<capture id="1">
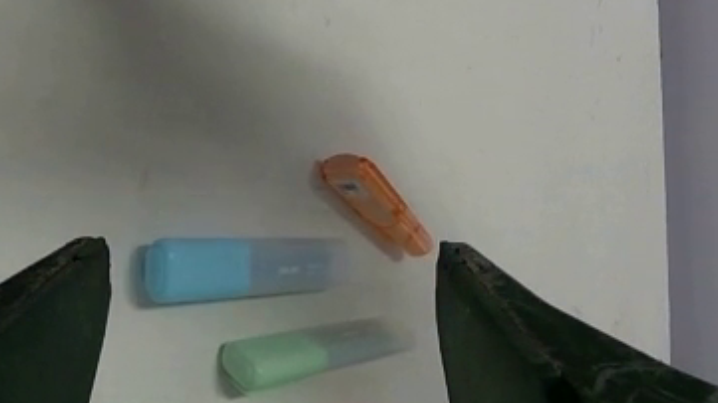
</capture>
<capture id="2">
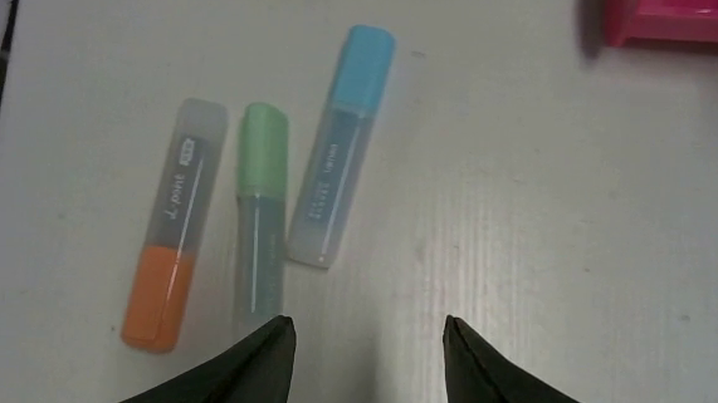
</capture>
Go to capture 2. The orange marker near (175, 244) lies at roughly 22.0 centimeters from the camera.
